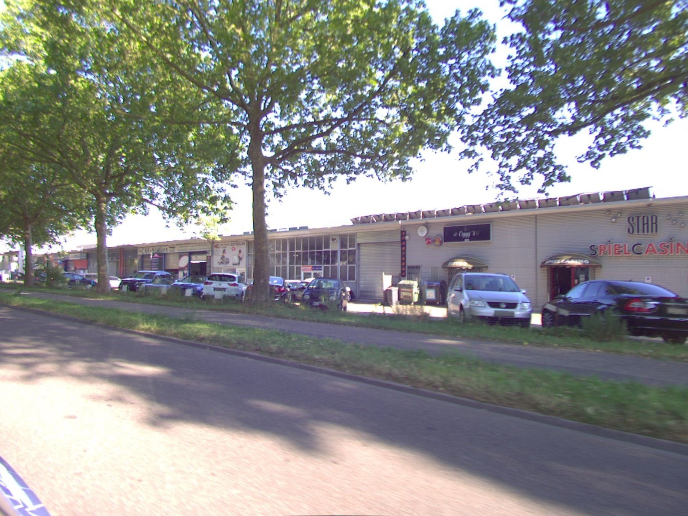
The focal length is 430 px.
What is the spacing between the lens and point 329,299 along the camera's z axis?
13913 mm

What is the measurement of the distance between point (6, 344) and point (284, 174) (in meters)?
13.3

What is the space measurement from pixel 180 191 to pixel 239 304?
15560 millimetres

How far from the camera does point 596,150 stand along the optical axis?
11.8 m

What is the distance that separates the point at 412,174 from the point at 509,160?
23.7 ft

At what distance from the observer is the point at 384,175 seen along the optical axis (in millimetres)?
19524

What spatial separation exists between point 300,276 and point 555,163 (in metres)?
24.7

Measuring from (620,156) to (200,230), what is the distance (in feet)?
83.9

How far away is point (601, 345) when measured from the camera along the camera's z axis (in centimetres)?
874

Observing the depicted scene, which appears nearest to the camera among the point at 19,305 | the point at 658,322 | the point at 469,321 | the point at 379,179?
the point at 658,322

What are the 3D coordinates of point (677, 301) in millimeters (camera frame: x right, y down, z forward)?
(6882, 878, 8915)

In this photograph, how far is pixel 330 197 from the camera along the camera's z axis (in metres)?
20.3

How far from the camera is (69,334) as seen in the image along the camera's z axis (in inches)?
452

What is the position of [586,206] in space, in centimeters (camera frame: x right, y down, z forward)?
(1182, -245, 2104)

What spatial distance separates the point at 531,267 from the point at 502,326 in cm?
1413

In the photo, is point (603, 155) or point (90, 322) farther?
point (90, 322)

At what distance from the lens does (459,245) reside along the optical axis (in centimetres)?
2584

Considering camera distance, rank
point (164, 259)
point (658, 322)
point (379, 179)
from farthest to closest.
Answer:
1. point (164, 259)
2. point (379, 179)
3. point (658, 322)

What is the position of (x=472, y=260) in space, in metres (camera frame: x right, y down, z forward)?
(7.40, 0.15, 24.83)

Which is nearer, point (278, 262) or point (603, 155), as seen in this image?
point (603, 155)

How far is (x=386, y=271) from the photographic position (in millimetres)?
29609

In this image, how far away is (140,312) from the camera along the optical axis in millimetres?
16226

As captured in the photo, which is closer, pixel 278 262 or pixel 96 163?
pixel 96 163
